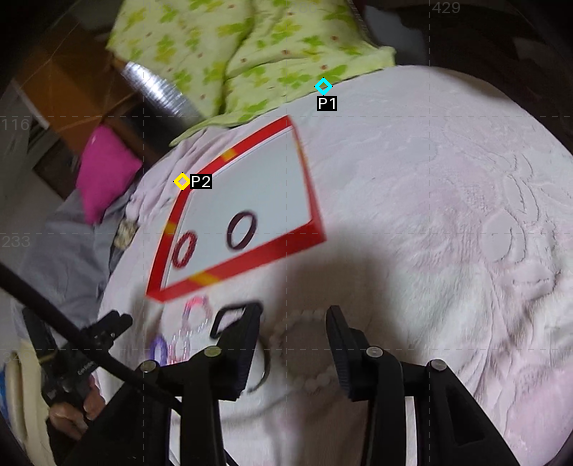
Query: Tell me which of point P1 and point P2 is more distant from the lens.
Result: Point P2
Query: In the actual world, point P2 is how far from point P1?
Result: Approximately 45.4 cm
